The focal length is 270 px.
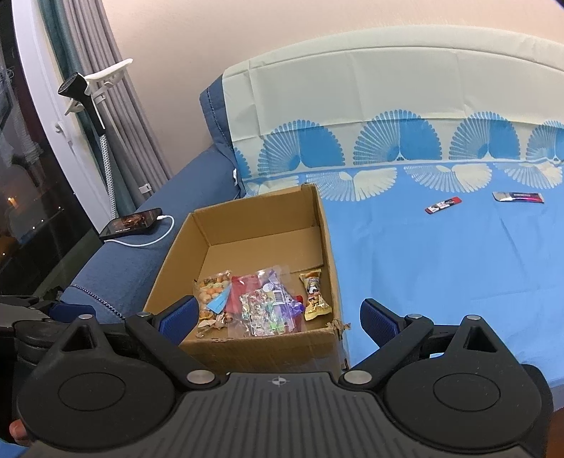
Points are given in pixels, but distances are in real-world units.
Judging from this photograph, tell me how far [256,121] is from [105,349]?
80.7 centimetres

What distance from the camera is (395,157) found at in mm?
724

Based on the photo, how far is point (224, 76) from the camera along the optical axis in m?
0.752

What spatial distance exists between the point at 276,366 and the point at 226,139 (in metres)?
0.714

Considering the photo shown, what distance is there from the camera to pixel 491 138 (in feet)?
1.939

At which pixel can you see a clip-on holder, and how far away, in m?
[90, 87], 0.626 m

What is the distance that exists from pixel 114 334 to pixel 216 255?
52.8 cm

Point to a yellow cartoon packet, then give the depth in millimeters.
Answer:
(314,294), 394 millimeters

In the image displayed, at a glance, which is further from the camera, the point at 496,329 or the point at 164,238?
the point at 164,238

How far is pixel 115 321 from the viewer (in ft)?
1.214

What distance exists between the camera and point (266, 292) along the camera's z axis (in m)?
0.425

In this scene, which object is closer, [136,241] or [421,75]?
[136,241]

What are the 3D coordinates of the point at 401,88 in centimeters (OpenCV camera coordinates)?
(33.9, -40.1, 62.7)

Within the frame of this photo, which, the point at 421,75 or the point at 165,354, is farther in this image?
the point at 421,75

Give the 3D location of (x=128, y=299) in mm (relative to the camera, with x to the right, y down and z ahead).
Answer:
(-274, 124, 408)

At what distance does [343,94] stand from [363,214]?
35.7 cm

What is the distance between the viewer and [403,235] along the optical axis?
51.9cm

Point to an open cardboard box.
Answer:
(325, 243)

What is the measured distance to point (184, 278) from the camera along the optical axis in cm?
49.1

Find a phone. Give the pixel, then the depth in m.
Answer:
(132, 222), 0.526 m

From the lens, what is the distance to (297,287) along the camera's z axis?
460 millimetres
